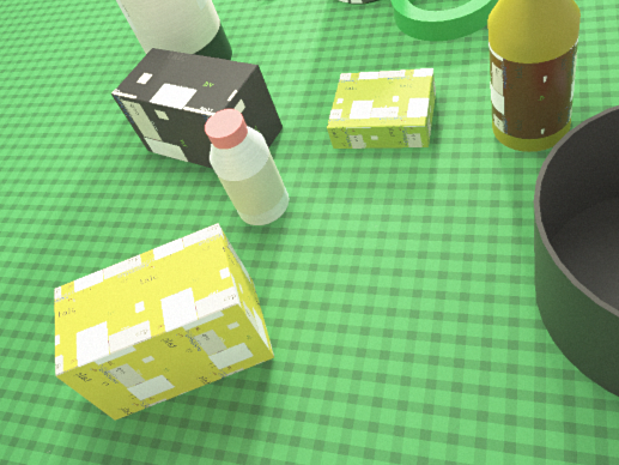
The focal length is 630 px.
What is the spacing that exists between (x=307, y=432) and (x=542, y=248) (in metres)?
0.192

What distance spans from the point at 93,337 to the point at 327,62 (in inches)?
14.61

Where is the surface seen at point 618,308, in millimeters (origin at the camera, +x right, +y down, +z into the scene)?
(200, 49, 417)

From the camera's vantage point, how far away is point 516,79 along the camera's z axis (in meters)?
0.457

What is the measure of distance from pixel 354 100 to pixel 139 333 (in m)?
0.282

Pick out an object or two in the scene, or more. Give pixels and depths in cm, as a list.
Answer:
- bottle (533,53): 43.3 cm

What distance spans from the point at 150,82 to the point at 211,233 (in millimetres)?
202

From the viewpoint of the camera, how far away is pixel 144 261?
438 millimetres

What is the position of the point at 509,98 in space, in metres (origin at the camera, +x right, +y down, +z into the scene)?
(0.151, -0.101, 0.476)

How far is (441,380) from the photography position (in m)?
0.423

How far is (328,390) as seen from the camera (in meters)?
0.438

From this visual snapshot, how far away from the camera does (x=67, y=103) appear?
717mm

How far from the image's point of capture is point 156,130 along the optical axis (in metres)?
0.584

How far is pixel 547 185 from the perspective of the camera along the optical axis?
0.400 meters

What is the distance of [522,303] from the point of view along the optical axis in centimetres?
44.0
